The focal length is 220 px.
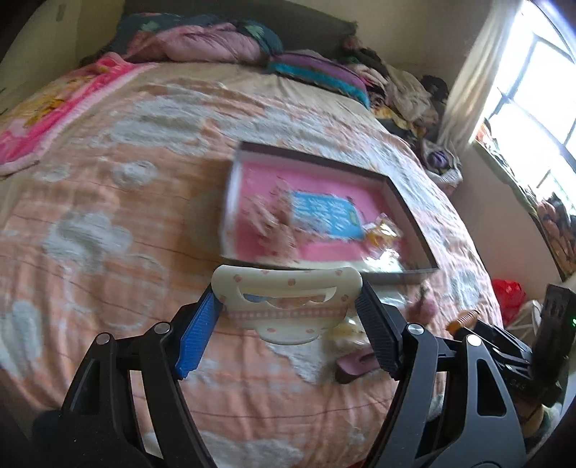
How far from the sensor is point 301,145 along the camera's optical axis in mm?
459

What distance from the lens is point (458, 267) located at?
362mm

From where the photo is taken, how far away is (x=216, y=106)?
47.2 cm

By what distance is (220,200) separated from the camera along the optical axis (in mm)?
283

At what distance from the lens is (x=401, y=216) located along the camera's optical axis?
0.37 meters

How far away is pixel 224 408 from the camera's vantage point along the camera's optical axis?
140mm

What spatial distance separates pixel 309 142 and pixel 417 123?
156.1 centimetres

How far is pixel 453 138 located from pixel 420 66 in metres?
0.89

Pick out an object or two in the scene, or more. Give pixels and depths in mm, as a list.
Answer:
- cream hair clip (286, 302): 108 mm

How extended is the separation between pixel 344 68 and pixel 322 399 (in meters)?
1.41

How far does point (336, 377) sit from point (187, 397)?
0.14 m

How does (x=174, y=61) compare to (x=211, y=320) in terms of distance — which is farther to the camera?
(x=174, y=61)

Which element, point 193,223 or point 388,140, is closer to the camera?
point 193,223

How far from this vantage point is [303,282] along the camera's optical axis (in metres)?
0.11

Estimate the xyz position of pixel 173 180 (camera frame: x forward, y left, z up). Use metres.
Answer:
(0.279, 0.161, 0.069)

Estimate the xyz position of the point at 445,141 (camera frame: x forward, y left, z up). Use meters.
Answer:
(1.389, -1.316, 0.734)

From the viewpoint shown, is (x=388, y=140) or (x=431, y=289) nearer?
(x=431, y=289)

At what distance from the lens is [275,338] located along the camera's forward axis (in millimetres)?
111
